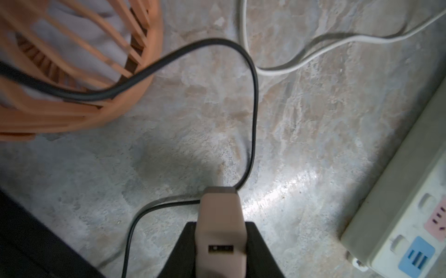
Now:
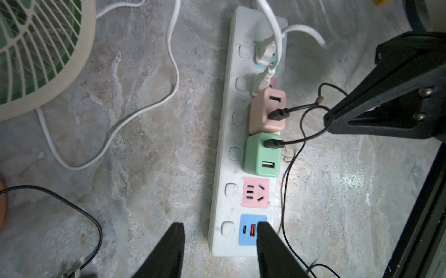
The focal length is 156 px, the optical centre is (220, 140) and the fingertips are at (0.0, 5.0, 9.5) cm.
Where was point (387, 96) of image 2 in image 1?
out of view
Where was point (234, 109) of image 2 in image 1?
out of view
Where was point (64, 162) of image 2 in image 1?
[248, 51]
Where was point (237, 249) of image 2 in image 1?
[394, 272]
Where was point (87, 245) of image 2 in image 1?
[222, 177]
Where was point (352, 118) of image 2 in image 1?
out of view
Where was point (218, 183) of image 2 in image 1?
[418, 189]
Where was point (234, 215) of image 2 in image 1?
[412, 233]
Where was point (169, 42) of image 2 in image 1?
out of view
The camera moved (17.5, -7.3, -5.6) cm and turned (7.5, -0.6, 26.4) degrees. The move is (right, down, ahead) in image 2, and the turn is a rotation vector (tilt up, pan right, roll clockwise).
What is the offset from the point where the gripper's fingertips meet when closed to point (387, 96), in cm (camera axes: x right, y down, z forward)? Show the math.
In image 1: out of view, so can't triangulate
Estimated depth ≈ 12.7 cm
Right of the camera ≈ 13.6 cm
Down from the camera ≈ -3.4 cm
Offset = (right, down, depth) − fingertips = (13.6, -3.4, 12.7) − (0.0, 5.0, 9.5) = (13.6, -8.4, 3.2) cm
Between the fingers? no
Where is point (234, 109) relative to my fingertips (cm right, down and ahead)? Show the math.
In image 1: out of view, so can't triangulate
Estimated depth ≈ 19.3 cm
Right of the camera ≈ 1.7 cm
Down from the camera ≈ -3.5 cm
Offset = (right, down, depth) − fingertips = (1.7, -3.5, 19.3) − (0.0, 5.0, 9.5) = (1.7, -8.5, 9.8) cm
Between the fingers? no
